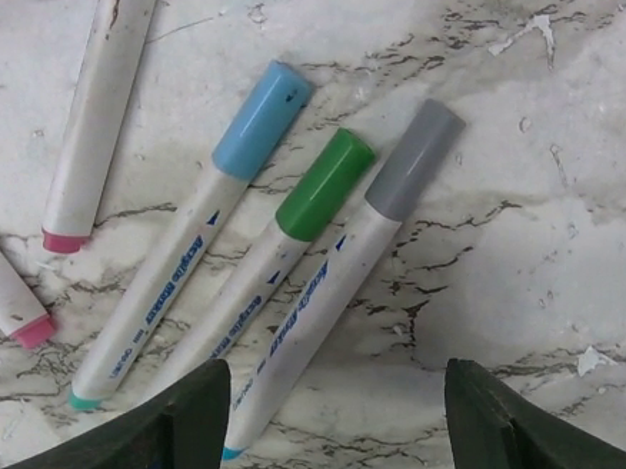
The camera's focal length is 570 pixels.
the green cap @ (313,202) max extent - 0.031m.
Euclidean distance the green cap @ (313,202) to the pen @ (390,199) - 0.020m.
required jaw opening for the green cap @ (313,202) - 0.012m.
